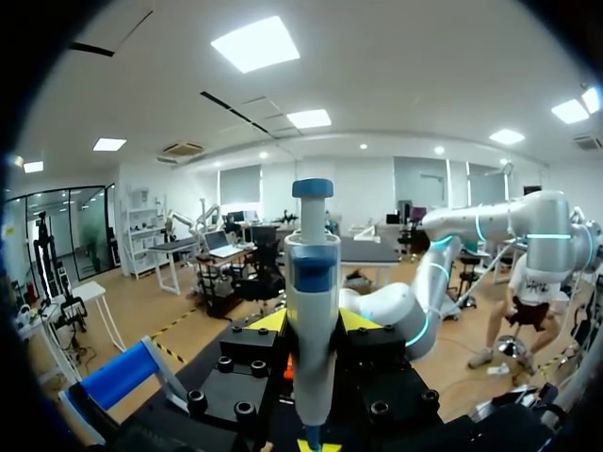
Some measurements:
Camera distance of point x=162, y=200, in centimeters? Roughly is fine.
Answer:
Approximately 399 centimeters
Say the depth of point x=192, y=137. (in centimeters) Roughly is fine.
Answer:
Approximately 283 centimeters
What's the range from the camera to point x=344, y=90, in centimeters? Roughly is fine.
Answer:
Approximately 190 centimeters
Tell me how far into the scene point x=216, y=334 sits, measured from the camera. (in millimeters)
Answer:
Approximately 1745 millimeters
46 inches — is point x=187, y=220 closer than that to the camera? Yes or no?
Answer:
No
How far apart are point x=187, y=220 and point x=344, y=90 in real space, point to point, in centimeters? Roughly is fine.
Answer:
Approximately 269 centimeters
